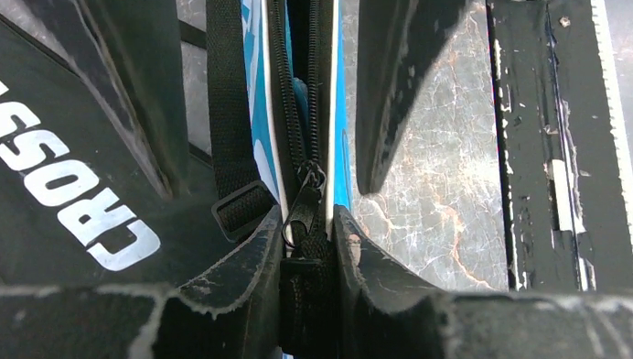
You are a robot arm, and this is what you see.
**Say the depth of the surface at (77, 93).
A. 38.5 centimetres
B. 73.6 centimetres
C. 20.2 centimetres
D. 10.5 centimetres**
A

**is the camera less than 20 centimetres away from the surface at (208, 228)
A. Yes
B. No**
B

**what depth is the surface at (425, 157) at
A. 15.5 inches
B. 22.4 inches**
A

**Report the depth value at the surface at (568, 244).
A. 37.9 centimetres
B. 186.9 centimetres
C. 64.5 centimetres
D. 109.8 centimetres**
A

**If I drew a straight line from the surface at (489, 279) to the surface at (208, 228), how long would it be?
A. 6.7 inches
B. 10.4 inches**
B

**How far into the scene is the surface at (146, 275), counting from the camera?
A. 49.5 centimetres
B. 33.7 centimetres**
B

